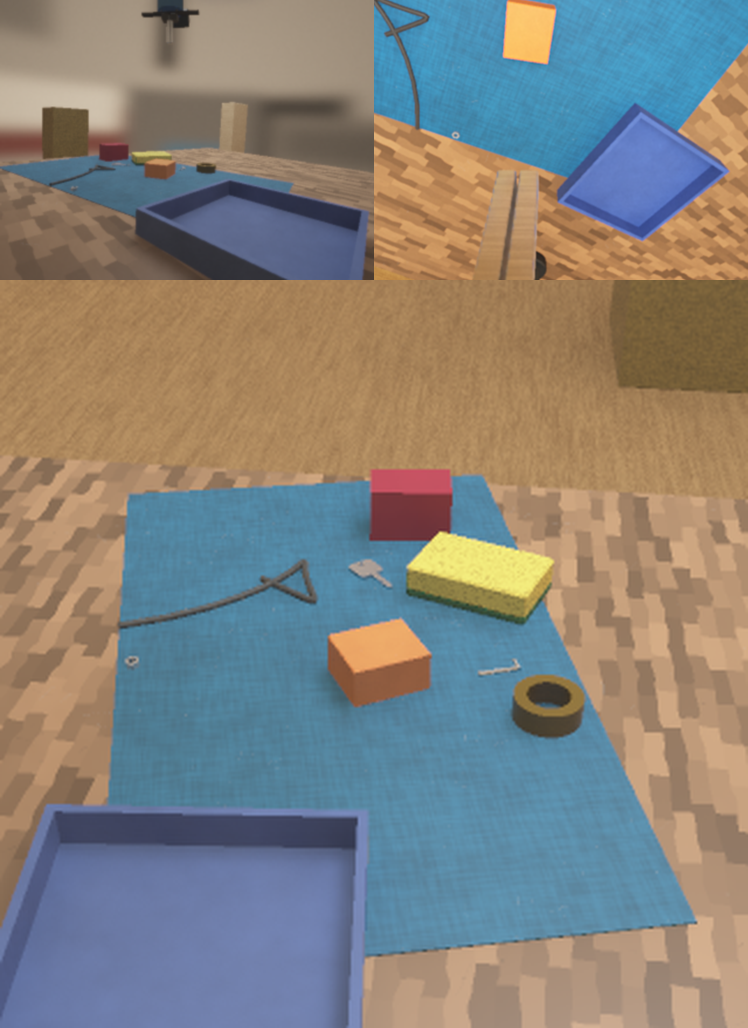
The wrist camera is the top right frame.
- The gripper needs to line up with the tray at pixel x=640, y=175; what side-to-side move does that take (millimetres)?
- Should be 160 mm to the right.
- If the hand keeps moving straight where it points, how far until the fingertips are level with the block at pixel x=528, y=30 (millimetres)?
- Roughly 272 mm ahead of the tips.
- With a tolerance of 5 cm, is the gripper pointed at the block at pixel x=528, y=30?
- yes
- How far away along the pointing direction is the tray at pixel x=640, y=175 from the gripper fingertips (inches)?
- Roughly 12.0 in.
